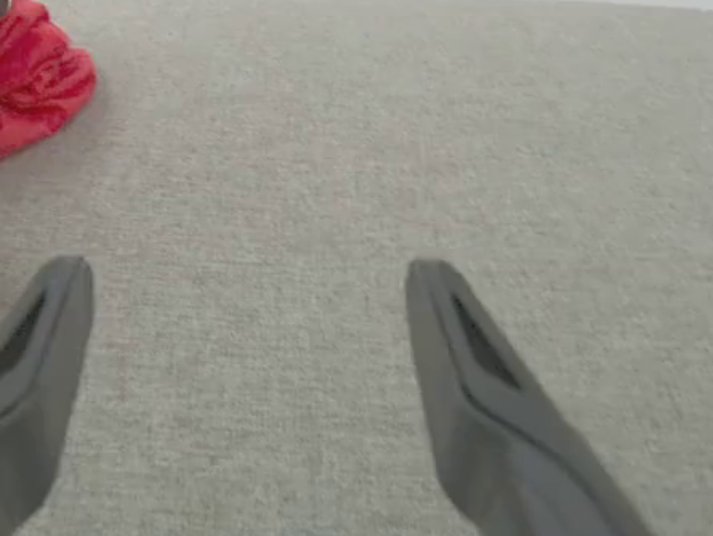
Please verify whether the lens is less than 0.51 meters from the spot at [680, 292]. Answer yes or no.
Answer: yes
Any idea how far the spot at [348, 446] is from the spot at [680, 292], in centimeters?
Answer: about 12.0 centimeters
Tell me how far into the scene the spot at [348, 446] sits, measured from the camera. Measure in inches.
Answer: about 7.7 inches
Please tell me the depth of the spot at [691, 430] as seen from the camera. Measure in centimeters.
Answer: about 21.3 centimeters
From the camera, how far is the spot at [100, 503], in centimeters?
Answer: about 17.5 centimeters
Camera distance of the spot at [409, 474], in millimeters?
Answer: about 192 millimeters
